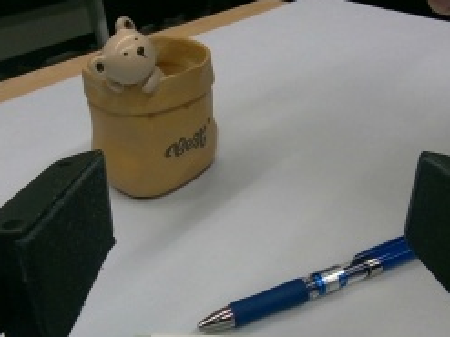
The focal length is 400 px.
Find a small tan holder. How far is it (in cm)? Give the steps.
Position in the image: (159, 126)
Edge pixels: (146, 34), (152, 198)
Size in pixels = √((152 - 146)² + (198 - 34)²) = 164 px
Real size ≈ 9.8 cm
Distance from the camera = focal length × real size / size in pixels = 400 × 9.8 / 164 = 23.9 cm
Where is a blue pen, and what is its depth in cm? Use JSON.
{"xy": [310, 290], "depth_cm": 19.2}
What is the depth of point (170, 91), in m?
0.221
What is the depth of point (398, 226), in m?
0.235
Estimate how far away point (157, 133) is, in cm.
23.0
